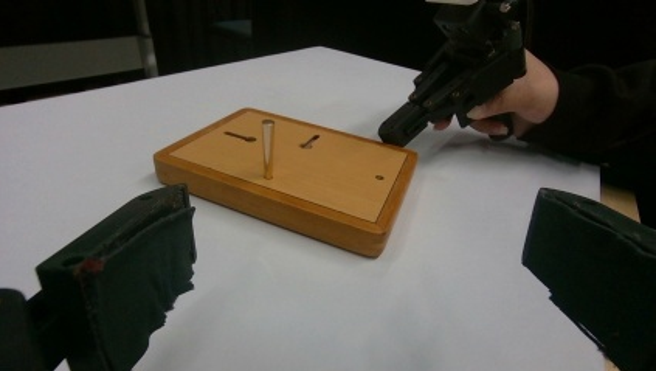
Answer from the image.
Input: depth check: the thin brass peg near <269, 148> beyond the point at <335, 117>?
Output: no
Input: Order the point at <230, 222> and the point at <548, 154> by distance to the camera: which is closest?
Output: Closer: the point at <230, 222>
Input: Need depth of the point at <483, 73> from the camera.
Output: I'd estimate 26.0 centimeters.
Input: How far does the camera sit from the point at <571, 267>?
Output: About 7.4 centimeters from the camera.
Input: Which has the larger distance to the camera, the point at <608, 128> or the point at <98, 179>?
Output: My answer is the point at <608, 128>.
